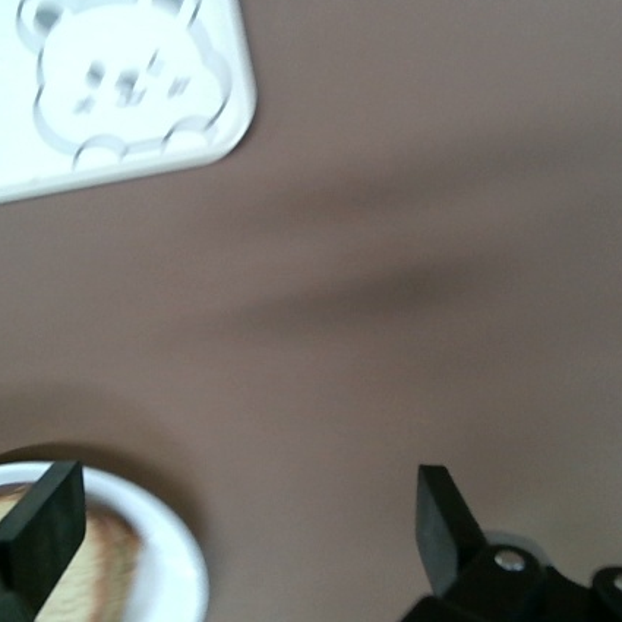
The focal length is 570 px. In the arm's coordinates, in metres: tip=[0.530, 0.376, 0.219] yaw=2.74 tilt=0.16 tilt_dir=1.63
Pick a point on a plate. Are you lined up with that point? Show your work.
Plate: pixel (166, 548)
Going straight down, the gripper lands at: (248, 274)
Offset right in the image ≈ -0.067 m
Offset up in the image ≈ -0.196 m
Image right, in the arm's axes = (cos(yaw), sin(yaw)) = (cos(2.74), sin(2.74)) = (-0.920, 0.391)
Image up, in the arm's axes = (-sin(yaw), cos(yaw)) = (-0.391, -0.920)
Move = offset right × image right + offset up × image up = -0.067 × (-0.920, 0.391) + (-0.196) × (-0.391, -0.920) = (0.138, 0.154) m
New position = tip + move = (0.530, 0.376) + (0.138, 0.154) = (0.668, 0.530) m
Length of the move = √(0.138² + 0.154²) = 0.207 m
Lined up (within 0.02 m)? 0.207 ≥ 0.02, so no
